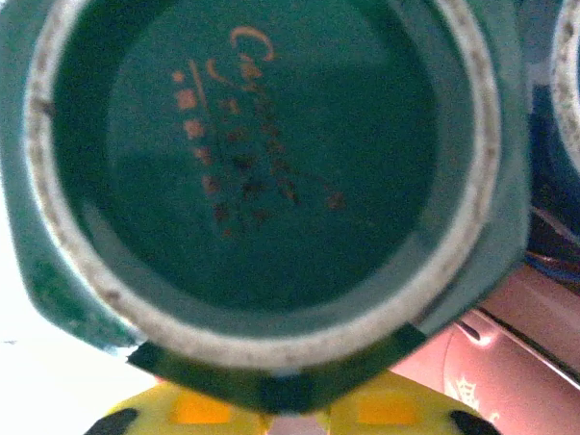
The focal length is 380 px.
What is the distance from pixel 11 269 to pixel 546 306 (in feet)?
0.620

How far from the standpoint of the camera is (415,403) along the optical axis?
66mm

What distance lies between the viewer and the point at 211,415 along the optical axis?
2.64 inches

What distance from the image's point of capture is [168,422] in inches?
2.35

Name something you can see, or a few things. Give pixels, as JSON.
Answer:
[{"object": "dark green mug", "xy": [264, 155]}]

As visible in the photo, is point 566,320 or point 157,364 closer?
point 157,364

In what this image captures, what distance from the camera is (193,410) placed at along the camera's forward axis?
0.224 feet

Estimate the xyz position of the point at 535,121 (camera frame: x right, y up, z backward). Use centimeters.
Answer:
(4.3, 1.7, -6.6)

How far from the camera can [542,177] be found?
68mm

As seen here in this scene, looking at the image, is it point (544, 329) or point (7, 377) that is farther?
point (7, 377)

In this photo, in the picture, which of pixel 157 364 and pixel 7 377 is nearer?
pixel 157 364

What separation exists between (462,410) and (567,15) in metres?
0.068

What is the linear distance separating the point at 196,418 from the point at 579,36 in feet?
0.304

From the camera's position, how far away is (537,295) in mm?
82

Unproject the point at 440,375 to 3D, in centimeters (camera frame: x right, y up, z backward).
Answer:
(5.9, -6.3, -14.7)

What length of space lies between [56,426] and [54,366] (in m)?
0.026

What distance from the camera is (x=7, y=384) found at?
158mm

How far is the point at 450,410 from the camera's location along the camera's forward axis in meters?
0.062
